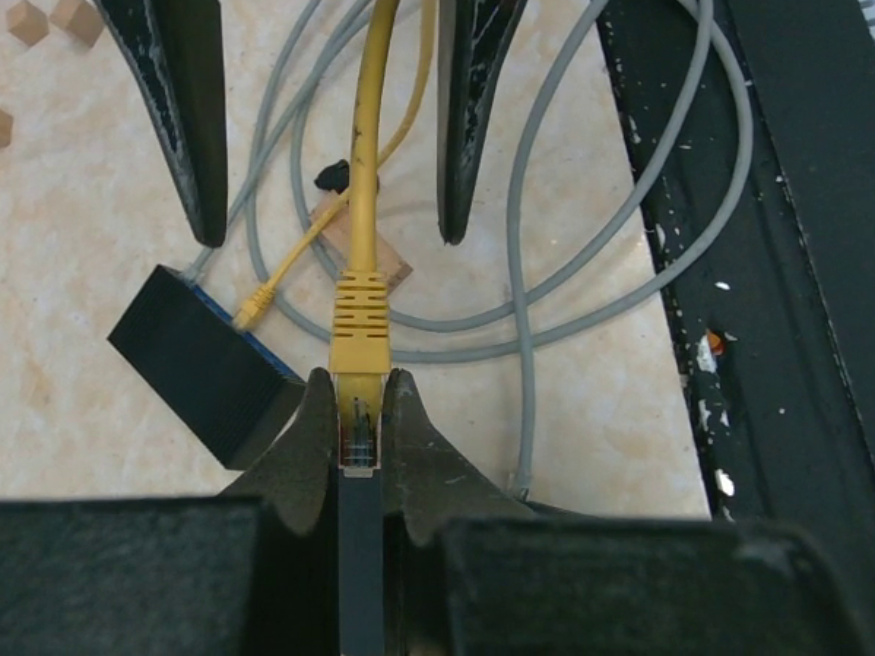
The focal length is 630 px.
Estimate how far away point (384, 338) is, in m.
0.132
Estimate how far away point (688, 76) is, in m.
0.320
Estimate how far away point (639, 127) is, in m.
0.347
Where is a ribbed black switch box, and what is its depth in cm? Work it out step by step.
Pixel: (231, 389)
Endpoints: (168, 405), (235, 330)
Span in pixels = √((235 − 168)² + (405 − 330)²) = 101 px
Actual span ≈ 6.6 cm
Distance from the camera = focal length × actual span / span in pixels = 630 × 6.6 / 101 = 41.2 cm
